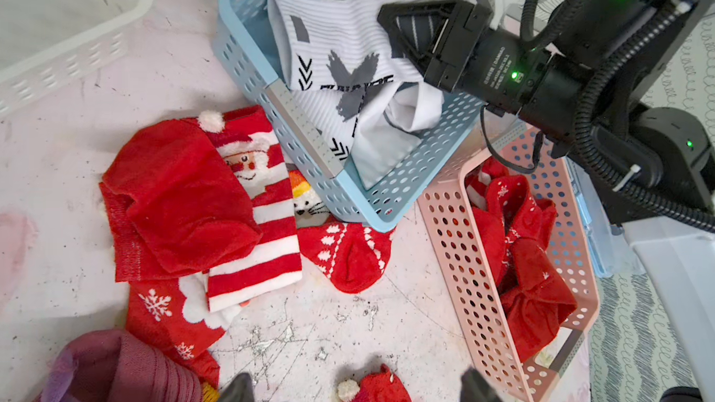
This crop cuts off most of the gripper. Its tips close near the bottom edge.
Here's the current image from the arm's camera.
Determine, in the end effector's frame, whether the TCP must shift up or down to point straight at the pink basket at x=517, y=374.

down

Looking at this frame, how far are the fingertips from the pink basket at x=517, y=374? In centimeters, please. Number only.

39.3

